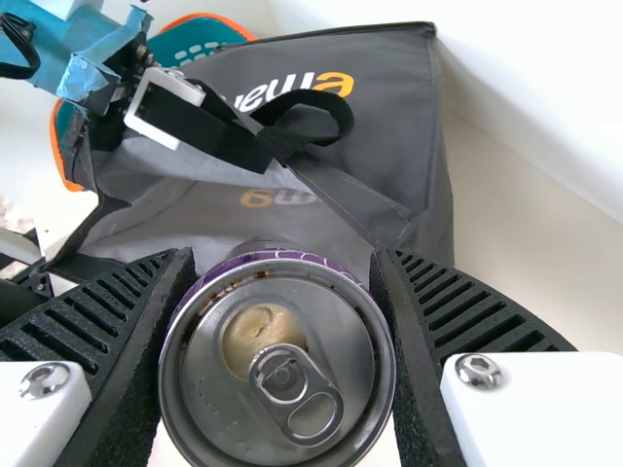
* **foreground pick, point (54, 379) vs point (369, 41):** Point (54, 379)
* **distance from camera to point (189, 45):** 75 cm
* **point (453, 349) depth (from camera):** 7 cm
